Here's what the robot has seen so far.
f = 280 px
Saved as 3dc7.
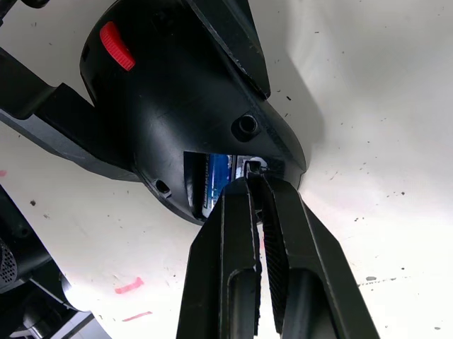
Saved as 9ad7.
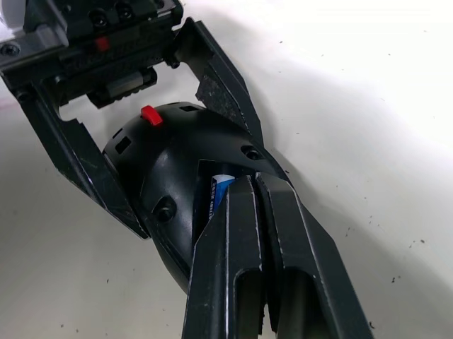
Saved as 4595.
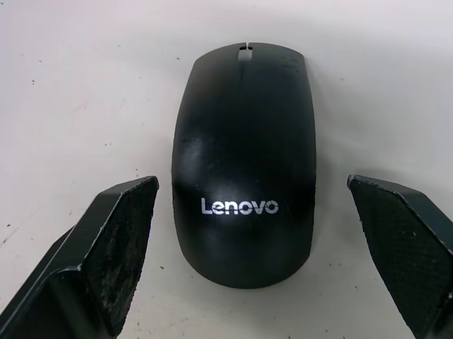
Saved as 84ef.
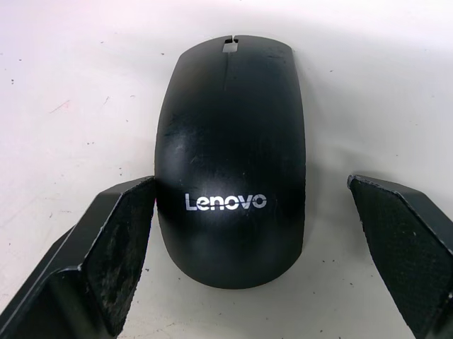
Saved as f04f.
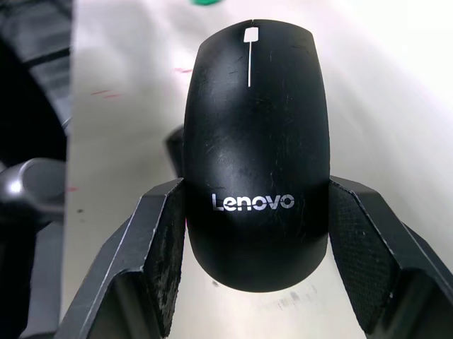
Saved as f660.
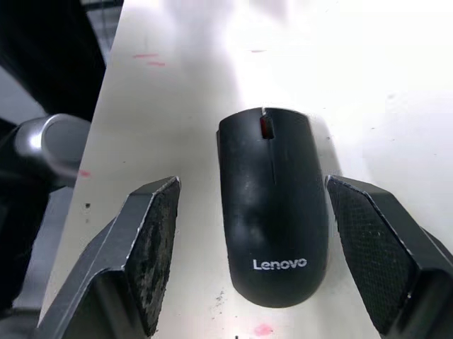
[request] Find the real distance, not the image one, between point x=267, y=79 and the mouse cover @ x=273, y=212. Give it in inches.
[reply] 4.8 in.
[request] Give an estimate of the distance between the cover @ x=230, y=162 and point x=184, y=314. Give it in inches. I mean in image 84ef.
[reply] 2.2 in.
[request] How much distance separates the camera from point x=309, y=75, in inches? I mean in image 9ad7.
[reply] 6.5 in.
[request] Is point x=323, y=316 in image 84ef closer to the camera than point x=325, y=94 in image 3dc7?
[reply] Yes.
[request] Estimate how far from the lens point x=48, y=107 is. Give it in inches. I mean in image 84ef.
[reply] 5.7 in.
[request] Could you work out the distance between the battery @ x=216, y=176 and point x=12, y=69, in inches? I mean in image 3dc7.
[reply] 3.1 in.
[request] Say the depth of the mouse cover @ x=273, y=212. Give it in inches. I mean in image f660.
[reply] 5.6 in.
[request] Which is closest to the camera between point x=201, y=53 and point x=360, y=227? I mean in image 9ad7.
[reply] Point x=360, y=227.
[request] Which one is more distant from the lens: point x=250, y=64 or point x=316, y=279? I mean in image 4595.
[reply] Point x=250, y=64.
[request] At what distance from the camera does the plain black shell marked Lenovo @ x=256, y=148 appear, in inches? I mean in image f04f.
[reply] 3.4 in.
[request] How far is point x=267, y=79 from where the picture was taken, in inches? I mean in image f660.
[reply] 8.7 in.
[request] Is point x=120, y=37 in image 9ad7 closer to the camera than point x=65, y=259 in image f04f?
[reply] Yes.
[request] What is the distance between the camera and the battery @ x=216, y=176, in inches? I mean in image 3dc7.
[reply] 4.2 in.
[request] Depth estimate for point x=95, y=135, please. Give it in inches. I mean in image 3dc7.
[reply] 4.1 in.
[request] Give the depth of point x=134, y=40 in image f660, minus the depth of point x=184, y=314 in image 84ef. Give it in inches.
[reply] 6.2 in.
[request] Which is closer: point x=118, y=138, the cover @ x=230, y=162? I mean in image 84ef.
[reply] The cover @ x=230, y=162.
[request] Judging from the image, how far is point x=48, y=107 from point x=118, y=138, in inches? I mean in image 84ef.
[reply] 1.9 in.
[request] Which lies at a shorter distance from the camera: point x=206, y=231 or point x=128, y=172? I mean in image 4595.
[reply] Point x=206, y=231.
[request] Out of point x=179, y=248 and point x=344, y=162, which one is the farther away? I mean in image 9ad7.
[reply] Point x=344, y=162.
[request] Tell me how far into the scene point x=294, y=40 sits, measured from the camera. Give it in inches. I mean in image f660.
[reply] 9.5 in.
